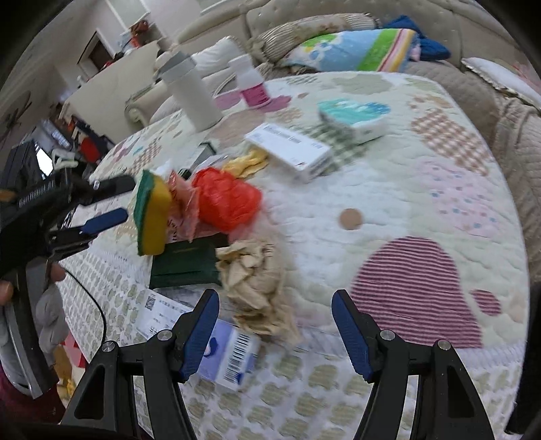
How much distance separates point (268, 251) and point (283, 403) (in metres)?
0.111

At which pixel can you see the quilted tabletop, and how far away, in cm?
(423, 190), 15.2 cm

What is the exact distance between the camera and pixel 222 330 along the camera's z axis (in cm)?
13.3

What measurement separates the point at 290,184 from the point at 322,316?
0.128 m

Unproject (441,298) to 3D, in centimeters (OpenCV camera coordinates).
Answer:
(12.1, 4.1, 10.9)

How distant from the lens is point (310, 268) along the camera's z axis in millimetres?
156

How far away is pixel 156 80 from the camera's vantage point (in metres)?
1.296

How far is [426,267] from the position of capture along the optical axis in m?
0.123

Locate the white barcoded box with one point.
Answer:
(233, 359)

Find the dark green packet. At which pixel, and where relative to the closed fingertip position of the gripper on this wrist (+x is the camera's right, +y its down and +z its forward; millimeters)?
(186,261), offset (-80, -18, 51)

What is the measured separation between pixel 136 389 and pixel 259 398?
14.2cm

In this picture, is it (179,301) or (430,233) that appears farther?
(179,301)

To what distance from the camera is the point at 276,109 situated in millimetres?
299

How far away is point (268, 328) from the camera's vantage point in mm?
124

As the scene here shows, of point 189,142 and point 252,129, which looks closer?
point 252,129

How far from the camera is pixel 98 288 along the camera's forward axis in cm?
24.0

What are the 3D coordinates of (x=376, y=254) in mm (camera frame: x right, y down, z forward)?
(78, 10, 142)

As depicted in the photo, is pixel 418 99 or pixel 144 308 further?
pixel 418 99

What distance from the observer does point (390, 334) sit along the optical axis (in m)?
0.071

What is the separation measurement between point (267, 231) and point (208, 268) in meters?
0.062
